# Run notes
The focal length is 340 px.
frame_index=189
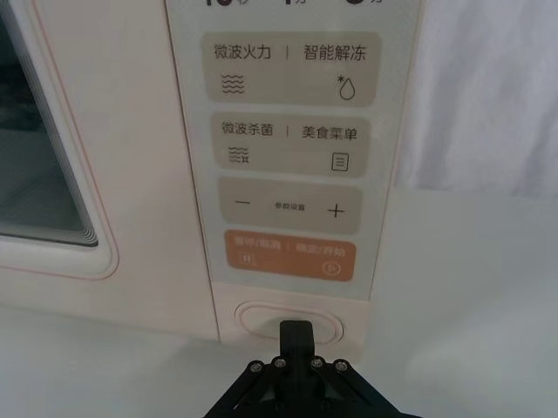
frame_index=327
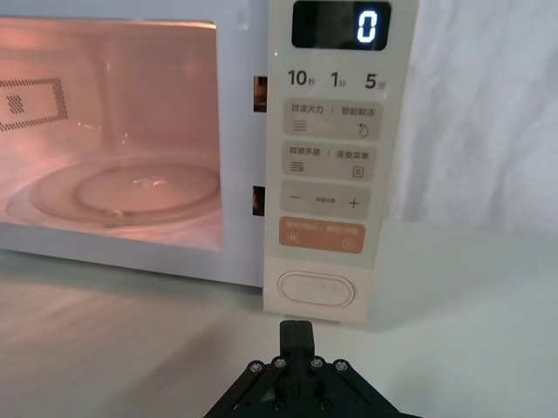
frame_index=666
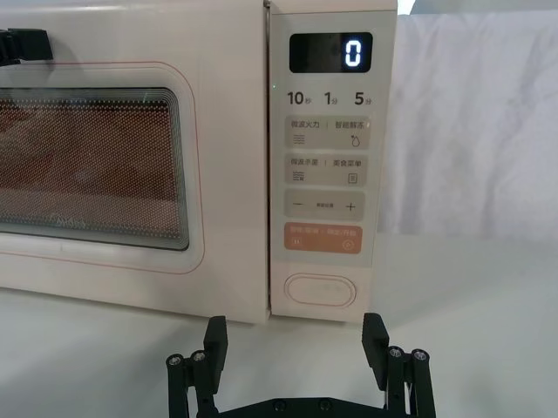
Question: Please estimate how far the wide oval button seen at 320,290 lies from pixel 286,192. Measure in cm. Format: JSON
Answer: {"answer_cm": 8.6}

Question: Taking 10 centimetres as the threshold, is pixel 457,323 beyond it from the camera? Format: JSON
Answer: {"answer": true}

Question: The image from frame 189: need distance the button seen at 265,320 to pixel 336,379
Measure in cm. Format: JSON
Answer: {"answer_cm": 5.8}

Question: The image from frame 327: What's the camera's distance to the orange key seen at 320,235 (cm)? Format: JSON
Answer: {"answer_cm": 23.9}

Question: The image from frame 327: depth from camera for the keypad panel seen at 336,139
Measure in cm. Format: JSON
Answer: {"answer_cm": 21.1}

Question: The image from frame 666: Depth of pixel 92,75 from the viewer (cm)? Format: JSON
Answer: {"answer_cm": 25.2}

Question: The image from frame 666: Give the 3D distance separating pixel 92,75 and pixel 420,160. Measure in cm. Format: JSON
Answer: {"answer_cm": 45.8}

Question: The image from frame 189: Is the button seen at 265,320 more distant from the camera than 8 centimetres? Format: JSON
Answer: {"answer": true}

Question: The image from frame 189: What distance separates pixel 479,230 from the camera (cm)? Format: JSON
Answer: {"answer_cm": 32.1}

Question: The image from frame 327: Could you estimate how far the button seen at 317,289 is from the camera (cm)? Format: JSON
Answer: {"answer_cm": 25.8}

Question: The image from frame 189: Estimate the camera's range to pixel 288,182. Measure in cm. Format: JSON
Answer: {"answer_cm": 13.5}

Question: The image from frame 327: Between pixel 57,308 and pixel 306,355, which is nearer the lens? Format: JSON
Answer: {"answer": "pixel 306,355"}

